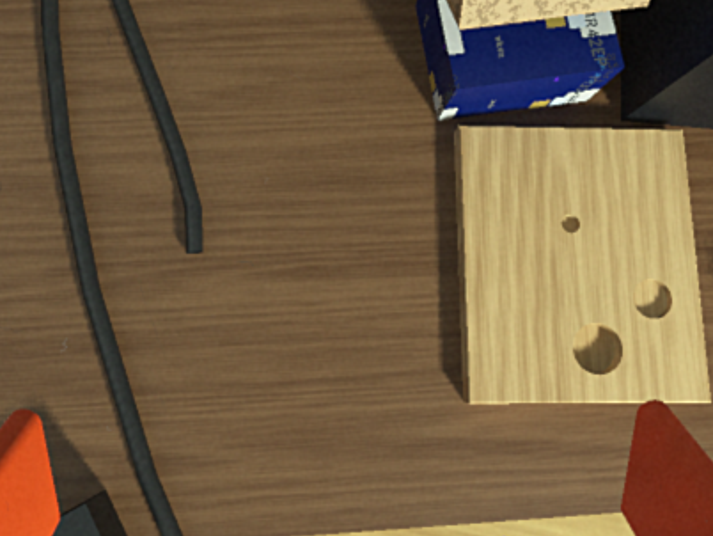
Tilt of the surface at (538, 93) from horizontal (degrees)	90 degrees
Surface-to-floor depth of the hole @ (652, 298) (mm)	3 millimetres
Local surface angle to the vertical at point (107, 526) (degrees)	1 degree
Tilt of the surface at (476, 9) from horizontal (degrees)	63 degrees
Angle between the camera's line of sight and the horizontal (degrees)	82 degrees
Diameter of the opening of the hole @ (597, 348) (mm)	18 millimetres
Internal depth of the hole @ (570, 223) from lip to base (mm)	3 millimetres
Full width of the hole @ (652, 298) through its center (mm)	14 millimetres
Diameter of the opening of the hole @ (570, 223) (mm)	7 millimetres
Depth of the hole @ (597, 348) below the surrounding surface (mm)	6 millimetres
